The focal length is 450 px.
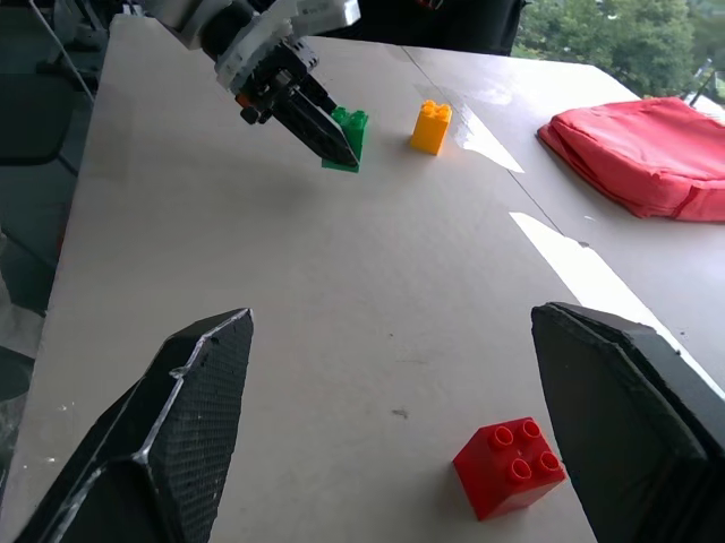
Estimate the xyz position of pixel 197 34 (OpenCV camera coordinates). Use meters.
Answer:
(-0.116, -0.174, 0.325)

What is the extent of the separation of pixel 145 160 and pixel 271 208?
0.387ft

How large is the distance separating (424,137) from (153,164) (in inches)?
9.93

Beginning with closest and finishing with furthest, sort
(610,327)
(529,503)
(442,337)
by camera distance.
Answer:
(610,327) < (529,503) < (442,337)

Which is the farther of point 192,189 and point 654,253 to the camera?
point 654,253

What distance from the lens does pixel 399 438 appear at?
0.232 meters

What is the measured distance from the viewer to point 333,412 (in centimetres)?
23.7

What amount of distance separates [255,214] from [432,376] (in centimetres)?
17.9

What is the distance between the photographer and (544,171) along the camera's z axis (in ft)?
1.557

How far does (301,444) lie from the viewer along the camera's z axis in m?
0.221

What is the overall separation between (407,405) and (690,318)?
0.836ft

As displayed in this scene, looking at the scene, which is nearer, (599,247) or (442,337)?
(442,337)

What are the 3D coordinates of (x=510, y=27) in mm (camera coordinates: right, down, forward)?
(294, -465, 843)

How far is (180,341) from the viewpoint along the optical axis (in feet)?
0.253

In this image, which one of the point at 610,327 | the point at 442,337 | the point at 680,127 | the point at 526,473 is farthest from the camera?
the point at 680,127

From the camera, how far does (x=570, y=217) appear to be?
419 millimetres

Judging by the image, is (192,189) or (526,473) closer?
(526,473)

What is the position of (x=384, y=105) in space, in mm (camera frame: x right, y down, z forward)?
(33, -190, 512)

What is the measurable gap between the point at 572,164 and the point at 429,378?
345mm

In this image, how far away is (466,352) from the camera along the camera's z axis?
11.04 inches

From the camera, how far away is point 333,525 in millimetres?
197

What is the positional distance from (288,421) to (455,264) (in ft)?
0.584

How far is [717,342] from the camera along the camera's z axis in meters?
0.329
